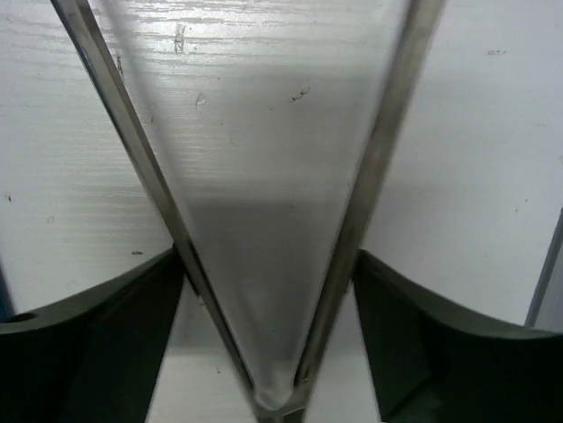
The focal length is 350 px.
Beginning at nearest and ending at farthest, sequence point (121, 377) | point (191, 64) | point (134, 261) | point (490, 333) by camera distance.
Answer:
point (490, 333)
point (121, 377)
point (191, 64)
point (134, 261)

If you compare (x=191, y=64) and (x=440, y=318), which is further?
(x=191, y=64)

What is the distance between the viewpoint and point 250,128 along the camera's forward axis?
13.4cm

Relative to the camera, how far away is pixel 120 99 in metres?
0.125

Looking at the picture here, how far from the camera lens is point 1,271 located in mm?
143

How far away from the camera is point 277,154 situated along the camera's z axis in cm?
13.8

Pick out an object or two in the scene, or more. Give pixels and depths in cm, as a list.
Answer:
- bare white table (497, 132): 14.5 cm

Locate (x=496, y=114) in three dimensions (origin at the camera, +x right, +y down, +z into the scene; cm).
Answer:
(8.8, -4.0, 14.2)

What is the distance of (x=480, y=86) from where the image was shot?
0.450 ft

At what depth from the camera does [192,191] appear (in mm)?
140

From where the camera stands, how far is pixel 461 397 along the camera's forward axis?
0.062 meters

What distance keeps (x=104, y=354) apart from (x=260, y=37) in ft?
0.358

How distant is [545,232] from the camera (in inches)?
6.57

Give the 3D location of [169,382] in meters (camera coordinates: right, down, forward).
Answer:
(-0.056, 0.086, 0.174)

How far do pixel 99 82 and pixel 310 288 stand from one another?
11.8 centimetres

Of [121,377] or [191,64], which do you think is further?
[191,64]

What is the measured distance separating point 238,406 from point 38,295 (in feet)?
0.369

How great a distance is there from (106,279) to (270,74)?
10.9 centimetres
